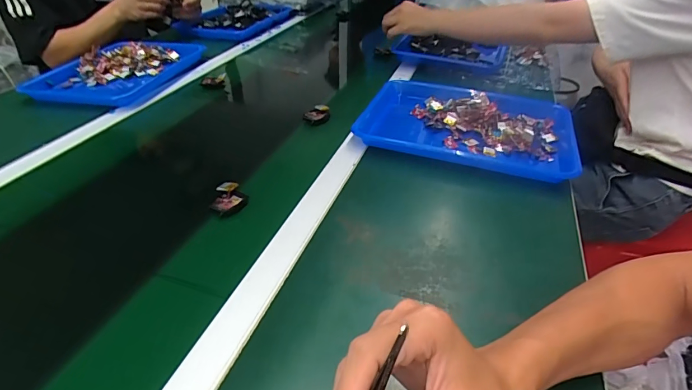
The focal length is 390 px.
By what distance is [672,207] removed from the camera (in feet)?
2.60

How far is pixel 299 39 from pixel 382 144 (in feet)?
2.82

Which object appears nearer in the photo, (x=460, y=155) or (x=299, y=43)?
(x=460, y=155)

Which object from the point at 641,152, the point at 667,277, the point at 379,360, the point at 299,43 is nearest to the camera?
the point at 379,360

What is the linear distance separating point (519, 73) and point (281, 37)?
75.0 centimetres

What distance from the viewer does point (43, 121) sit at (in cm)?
71.0

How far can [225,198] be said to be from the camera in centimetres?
50.1

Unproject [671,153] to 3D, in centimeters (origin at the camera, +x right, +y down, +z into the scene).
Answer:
(62.4, -8.0, 75.4)

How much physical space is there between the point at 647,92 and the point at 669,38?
0.10m

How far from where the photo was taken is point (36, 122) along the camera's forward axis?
27.77 inches

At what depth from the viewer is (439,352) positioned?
222mm

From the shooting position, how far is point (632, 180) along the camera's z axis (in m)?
0.80

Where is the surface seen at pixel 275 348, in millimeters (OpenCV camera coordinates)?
(-62, 135, 345)

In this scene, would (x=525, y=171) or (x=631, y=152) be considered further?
(x=631, y=152)

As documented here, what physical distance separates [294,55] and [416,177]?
981mm

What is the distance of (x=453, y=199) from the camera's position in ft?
1.73

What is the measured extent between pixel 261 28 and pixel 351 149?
800 millimetres

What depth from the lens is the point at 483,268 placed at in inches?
16.92

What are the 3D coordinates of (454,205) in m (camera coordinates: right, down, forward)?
(0.143, 0.014, 0.514)

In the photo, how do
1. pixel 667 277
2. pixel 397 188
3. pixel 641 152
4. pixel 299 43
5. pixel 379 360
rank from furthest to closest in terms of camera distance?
1. pixel 299 43
2. pixel 641 152
3. pixel 397 188
4. pixel 667 277
5. pixel 379 360

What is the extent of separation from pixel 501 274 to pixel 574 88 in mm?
1852

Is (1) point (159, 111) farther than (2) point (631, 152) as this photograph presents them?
No

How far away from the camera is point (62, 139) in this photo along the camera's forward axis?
633 millimetres
